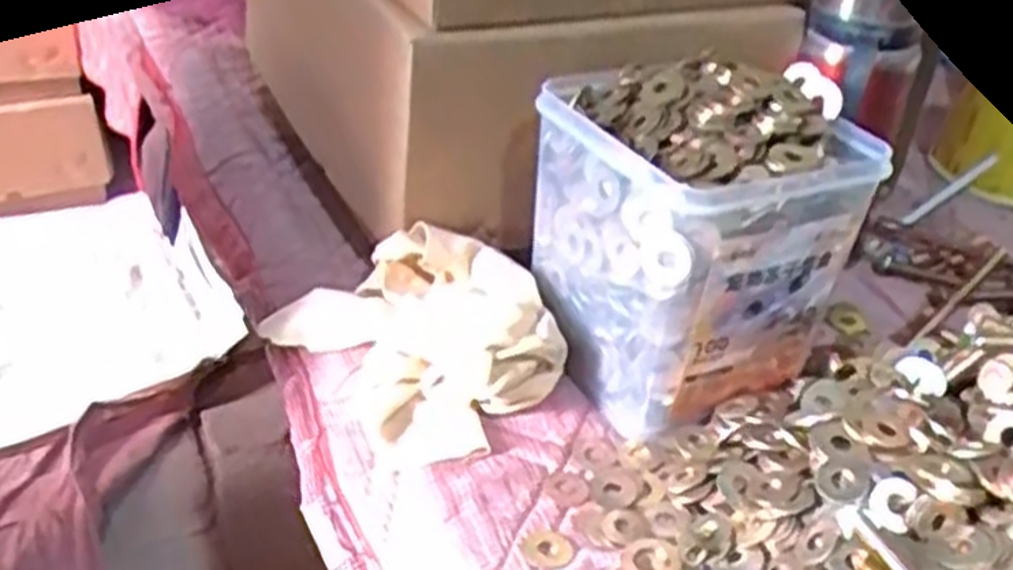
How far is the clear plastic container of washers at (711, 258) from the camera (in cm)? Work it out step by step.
Opposite edges: (620, 70), (620, 434)
True size ≈ 21.4 cm
Size in the image = 434 − 70 = 364 px
Focal length ≈ 990 px
Distance = focal length × true size / size in the image = 990 × 21.4 / 364 = 58.2 cm
